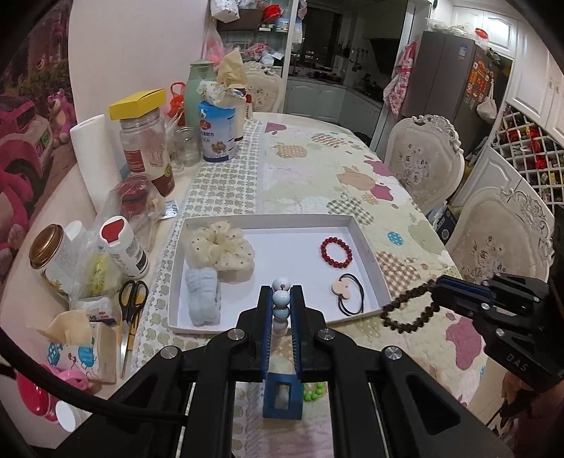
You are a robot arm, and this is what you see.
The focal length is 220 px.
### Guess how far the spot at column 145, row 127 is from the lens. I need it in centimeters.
About 33.2 centimeters.

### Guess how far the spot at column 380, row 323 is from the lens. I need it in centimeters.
About 31.1 centimeters.

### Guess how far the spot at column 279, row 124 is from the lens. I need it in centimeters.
About 82.1 centimeters.

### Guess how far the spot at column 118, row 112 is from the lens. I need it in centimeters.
About 27.6 centimeters.

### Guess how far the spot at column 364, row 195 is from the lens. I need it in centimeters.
About 54.7 centimeters.

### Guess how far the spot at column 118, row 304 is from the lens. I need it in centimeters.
About 26.9 centimeters.

